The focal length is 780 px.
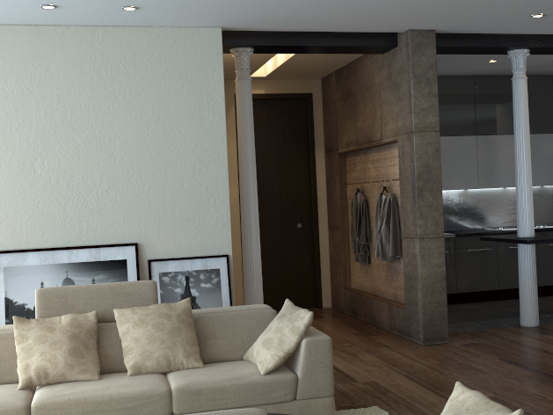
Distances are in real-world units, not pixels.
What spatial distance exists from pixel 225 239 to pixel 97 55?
191cm

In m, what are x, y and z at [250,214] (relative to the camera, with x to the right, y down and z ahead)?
(-0.25, 0.06, 7.39)

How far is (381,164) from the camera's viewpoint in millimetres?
8488

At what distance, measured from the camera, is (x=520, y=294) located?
26.6ft

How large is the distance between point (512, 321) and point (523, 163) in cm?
175

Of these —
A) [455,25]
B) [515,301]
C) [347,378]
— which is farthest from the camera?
[515,301]

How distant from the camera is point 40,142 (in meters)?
6.57

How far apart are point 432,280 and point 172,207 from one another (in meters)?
2.54

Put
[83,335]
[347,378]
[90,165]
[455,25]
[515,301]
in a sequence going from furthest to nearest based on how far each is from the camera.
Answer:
[515,301] > [455,25] > [90,165] > [347,378] > [83,335]

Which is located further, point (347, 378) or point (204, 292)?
point (204, 292)

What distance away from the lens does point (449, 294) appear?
9882 millimetres

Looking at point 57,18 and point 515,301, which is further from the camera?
point 515,301

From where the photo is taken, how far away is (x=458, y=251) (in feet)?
32.4

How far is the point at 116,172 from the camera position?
22.0 ft

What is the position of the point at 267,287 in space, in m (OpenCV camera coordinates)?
(-0.11, 1.03, 10.09)

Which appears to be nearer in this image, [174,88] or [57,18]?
[57,18]

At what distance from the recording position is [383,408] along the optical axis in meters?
5.28

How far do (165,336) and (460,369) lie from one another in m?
2.60

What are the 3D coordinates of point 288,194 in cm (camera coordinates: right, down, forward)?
(16, -17, 1015)

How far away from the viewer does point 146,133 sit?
22.2ft

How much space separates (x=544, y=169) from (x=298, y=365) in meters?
6.97

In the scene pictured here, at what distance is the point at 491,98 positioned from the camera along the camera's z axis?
10454mm

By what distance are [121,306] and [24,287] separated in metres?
1.61
